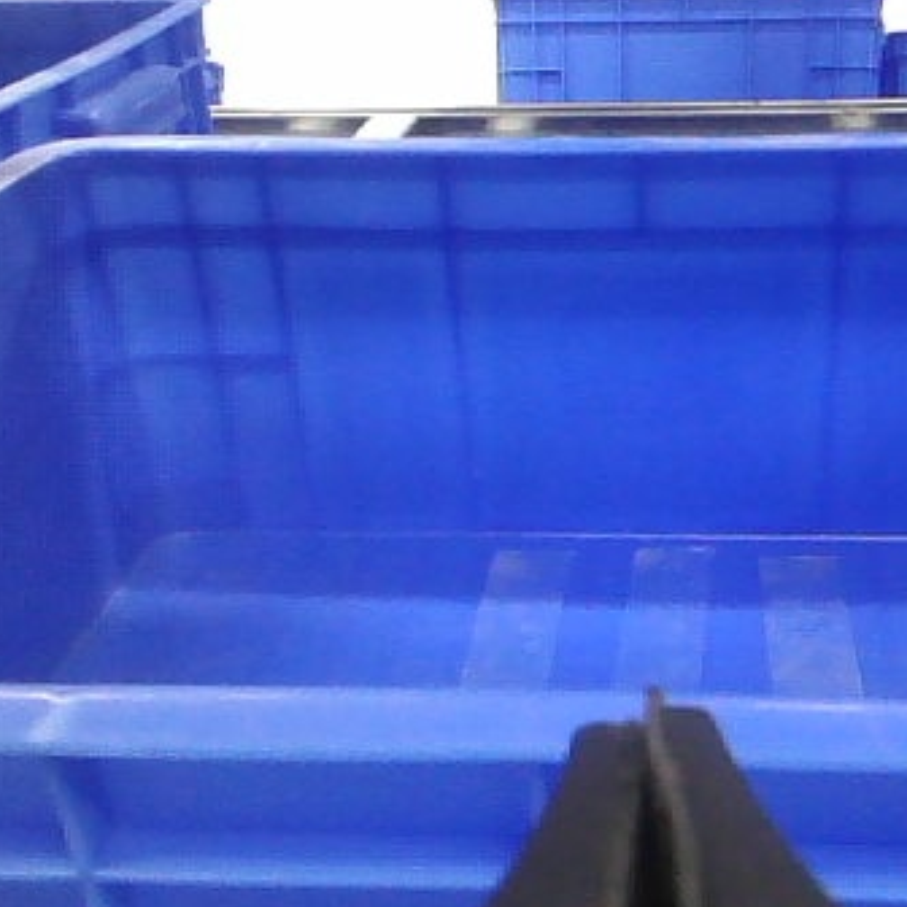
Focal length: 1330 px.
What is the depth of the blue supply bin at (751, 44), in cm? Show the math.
True size: about 41.1 cm
Edges: (501, 48), (881, 43)
Size in pixels = sqrt((881 - 501)^2 + (48 - 43)^2) = 380 px
Depth = focal length * true size / size in pixels = 1330 * 41.1 / 380 = 143.8 cm
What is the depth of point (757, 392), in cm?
49.4
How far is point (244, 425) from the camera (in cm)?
51.3
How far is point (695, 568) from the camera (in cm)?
51.0
